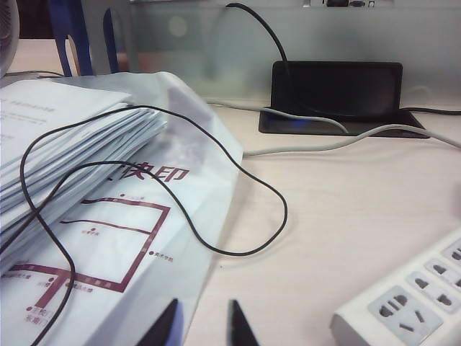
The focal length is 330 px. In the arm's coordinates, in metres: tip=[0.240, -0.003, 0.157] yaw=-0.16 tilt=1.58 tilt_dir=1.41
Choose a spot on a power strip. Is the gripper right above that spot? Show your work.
Power strip: pixel (410, 302)
Spot straight below the gripper: below the image
Error right in the image ≈ 0.119 m
Error up in the image ≈ 0.088 m
Image right, in the arm's axes = (cos(yaw), sin(yaw)) = (cos(-0.16), sin(-0.16)) = (0.987, -0.159)
Image up, in the arm's axes = (-sin(yaw), cos(yaw)) = (0.159, 0.987)
Move = error right * image right + error up * image up = 0.119 * (0.987, -0.159) + 0.088 * (0.159, 0.987) = (0.131, 0.068) m
Goal = tip + move = (0.240, -0.003) + (0.131, 0.068) = (0.371, 0.065) m
Distance to move = sqrt(0.131^2 + 0.068^2) = 0.148 m
Lined up (within 0.02 m)? 0.148 >= 0.02, so no
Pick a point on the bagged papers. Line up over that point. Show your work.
Bagged papers: pixel (86, 215)
Spot straight below the gripper: below the image
Error right in the image ≈ -0.138 m
Error up in the image ≈ 0.183 m
Image right, in the arm's axes = (cos(yaw), sin(yaw)) = (cos(-0.16), sin(-0.16)) = (0.987, -0.159)
Image up, in the arm's axes = (-sin(yaw), cos(yaw)) = (0.159, 0.987)
Move = error right * image right + error up * image up = -0.138 * (0.987, -0.159) + 0.183 * (0.159, 0.987) = (-0.107, 0.203) m
Goal = tip + move = (0.240, -0.003) + (-0.107, 0.203) = (0.133, 0.200) m
Distance to move = sqrt((-0.107)^2 + 0.203^2) = 0.229 m
Lined up before moving (within 0.02 m)? 0.229 >= 0.02, so no
